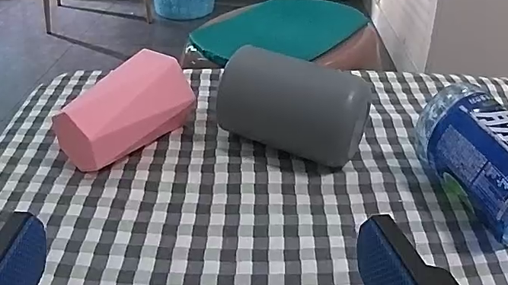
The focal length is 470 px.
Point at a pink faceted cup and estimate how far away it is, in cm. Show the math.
Position in the image: (123, 119)
Endpoints: (58, 143), (185, 76)
Size in the image = √((185 − 58)² + (143 − 76)²) = 144 px
Real size ≈ 10.9 cm
Distance from the camera = focal length × real size ÷ size in the image = 470 × 10.9 ÷ 144 = 35.6 cm
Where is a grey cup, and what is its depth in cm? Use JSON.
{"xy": [295, 104], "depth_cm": 32.3}
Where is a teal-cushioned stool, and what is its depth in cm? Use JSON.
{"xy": [279, 32], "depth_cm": 68.8}
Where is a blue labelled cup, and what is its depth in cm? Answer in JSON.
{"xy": [493, 165], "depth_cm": 25.0}
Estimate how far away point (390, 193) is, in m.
0.308
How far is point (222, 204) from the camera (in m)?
0.307
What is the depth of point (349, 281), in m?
0.245
